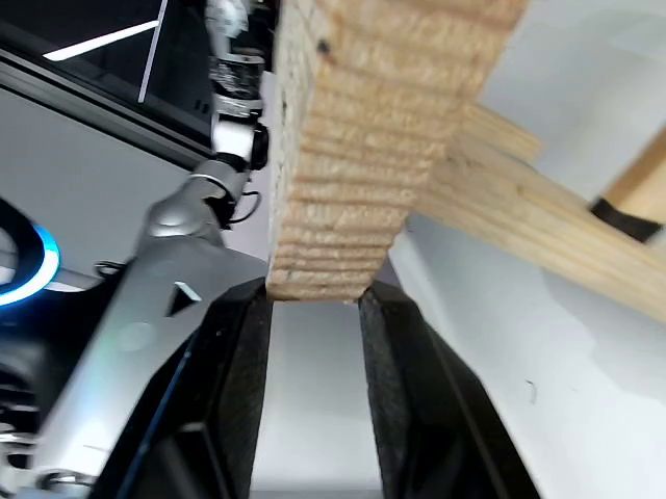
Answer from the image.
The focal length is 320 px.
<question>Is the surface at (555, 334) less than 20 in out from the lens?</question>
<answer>Yes.</answer>
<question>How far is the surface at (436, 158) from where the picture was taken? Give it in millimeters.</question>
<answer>The surface at (436, 158) sits about 66 mm away.</answer>
